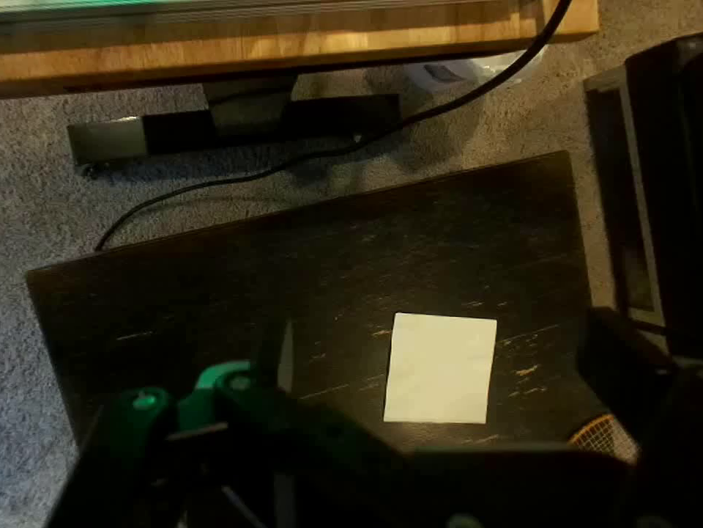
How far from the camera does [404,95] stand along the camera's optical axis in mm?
1243

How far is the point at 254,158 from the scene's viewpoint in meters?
1.174

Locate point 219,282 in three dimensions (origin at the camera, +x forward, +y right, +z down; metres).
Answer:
(0.758, -0.188, 0.027)

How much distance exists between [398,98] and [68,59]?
867mm

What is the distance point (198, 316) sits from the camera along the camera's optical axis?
0.754m

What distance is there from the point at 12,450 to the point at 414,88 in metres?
1.197

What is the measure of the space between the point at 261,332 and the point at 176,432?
674mm

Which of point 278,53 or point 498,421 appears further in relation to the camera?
point 498,421

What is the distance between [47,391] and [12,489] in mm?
225

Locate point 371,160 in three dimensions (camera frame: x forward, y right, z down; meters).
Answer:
(1.264, 0.047, -0.241)

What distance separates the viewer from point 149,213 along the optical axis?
1163 millimetres

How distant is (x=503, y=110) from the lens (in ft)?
4.344

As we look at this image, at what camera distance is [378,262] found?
2.635 feet

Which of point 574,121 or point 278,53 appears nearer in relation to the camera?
point 278,53

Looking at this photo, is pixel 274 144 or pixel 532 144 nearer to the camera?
pixel 274 144

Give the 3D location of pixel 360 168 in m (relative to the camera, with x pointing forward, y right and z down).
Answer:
(1.260, 0.021, -0.224)

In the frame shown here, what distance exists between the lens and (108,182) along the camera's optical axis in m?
1.124

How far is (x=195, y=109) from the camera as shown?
3.753ft

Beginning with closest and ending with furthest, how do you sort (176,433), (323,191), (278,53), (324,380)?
(176,433), (278,53), (324,380), (323,191)

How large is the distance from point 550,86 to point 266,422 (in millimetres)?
1423

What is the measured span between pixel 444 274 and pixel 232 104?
462mm

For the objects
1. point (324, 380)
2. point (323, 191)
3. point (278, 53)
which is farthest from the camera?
point (323, 191)

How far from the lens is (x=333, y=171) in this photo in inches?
49.07
